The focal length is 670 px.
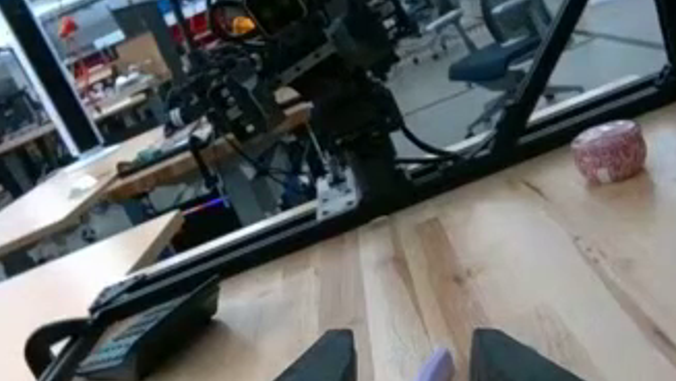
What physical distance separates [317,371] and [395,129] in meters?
0.718

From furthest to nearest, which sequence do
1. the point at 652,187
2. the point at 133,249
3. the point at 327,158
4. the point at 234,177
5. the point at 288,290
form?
1. the point at 234,177
2. the point at 133,249
3. the point at 327,158
4. the point at 288,290
5. the point at 652,187

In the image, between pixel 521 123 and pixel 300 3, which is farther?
pixel 521 123

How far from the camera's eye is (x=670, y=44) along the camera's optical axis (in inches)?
29.03

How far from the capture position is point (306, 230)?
0.790 meters

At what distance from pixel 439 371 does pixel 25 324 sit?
0.834 m

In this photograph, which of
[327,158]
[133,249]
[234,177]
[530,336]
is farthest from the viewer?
[234,177]

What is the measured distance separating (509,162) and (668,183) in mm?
226

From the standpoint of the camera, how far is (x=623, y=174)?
0.605 metres

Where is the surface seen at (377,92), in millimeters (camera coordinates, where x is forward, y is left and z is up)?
(731, -43, 104)

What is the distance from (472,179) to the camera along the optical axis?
77.0 cm

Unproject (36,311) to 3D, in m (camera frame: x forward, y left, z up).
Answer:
(1.089, 0.490, -0.197)

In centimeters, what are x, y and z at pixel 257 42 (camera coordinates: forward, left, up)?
(60.6, 7.0, 12.9)

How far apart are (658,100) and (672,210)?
27.8 centimetres

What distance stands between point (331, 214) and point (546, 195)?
25.4 cm

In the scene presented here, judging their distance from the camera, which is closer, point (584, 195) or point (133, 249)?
point (584, 195)

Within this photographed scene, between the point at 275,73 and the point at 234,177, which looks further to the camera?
the point at 234,177

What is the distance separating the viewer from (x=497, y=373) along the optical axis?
0.282 feet

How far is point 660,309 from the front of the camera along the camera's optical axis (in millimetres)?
405

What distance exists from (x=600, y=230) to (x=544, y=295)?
92 mm

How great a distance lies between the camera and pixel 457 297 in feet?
1.724

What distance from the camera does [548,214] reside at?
598 millimetres

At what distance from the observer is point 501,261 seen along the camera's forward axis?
21.78 inches
